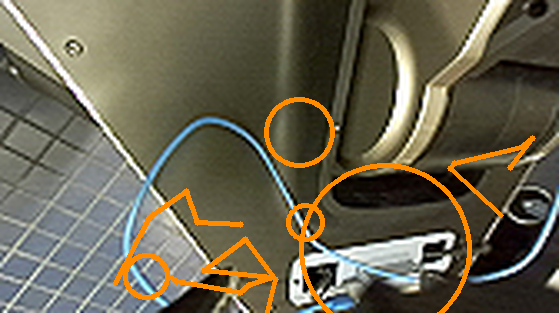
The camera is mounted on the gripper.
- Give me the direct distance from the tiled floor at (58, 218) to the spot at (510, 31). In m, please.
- 0.662m or so.
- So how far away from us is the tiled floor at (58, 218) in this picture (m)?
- It's roughly 0.536m from the lens.
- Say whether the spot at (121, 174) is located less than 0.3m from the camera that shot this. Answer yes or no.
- No.
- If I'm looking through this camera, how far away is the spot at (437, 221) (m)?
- Roughly 0.354m.
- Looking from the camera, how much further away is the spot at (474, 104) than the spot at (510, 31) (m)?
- Looks like 0.043m.
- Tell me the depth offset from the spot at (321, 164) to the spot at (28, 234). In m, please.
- Estimated 0.279m.
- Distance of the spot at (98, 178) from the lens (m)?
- Close to 0.537m.
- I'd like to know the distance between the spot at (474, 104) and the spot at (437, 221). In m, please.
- Looks like 0.201m.
